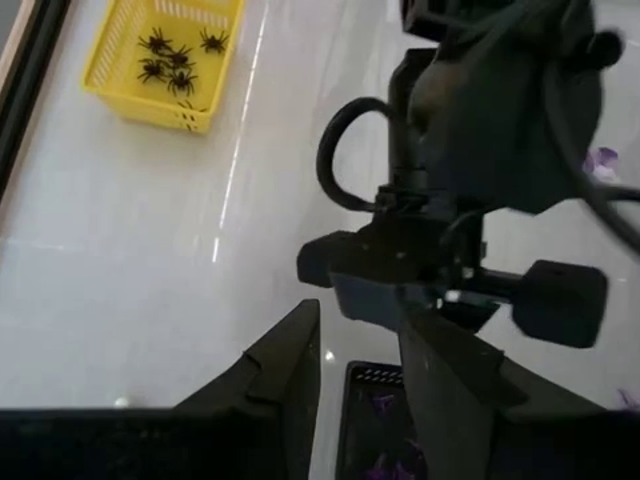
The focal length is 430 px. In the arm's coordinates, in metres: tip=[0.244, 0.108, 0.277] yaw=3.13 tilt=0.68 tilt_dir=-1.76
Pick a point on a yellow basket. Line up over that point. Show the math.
Yellow basket: pixel (142, 102)
Going straight down, the gripper lands at: (289, 367)
Gap right in the picture ≈ -0.134 m
Gap up in the picture ≈ 0.212 m
Picture right, in the arm's axes = (cos(yaw), sin(yaw)) = (cos(3.13), sin(3.13)) = (-1.000, 0.012)
Picture up, in the arm's axes = (-sin(yaw), cos(yaw)) = (-0.012, -1.000)
Move = gap right · picture right + gap up · picture up = -0.134 · (-1.000, 0.012) + 0.212 · (-0.012, -1.000) = (0.131, -0.214) m
Target = tip + move = (0.244, 0.108) + (0.131, -0.214) = (0.375, -0.106) m
Distance to move = √(0.131² + (-0.214)²) = 0.251 m
Lined up before moving (within 0.02 m)? 0.251 ≥ 0.02, so no
